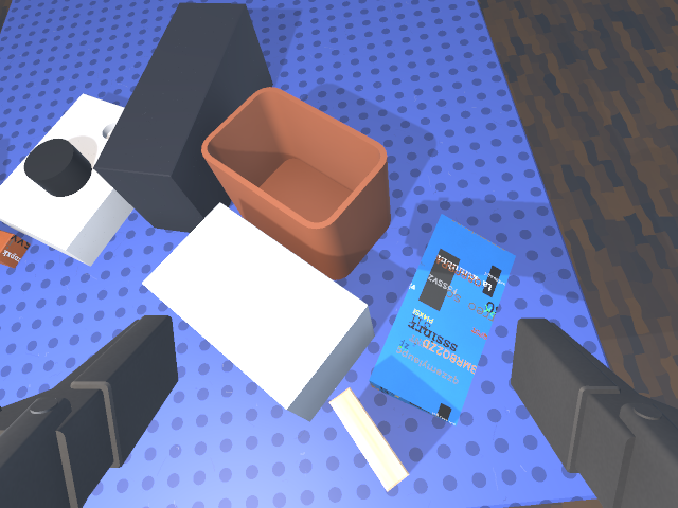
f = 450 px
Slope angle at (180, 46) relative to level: 0°
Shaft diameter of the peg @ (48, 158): 42 millimetres
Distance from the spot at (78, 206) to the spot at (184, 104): 131 millimetres
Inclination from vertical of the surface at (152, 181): 0°
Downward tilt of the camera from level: 63°
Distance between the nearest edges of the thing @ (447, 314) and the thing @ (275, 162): 38 millimetres
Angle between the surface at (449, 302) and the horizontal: 23°
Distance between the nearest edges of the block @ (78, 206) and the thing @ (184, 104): 9 millimetres
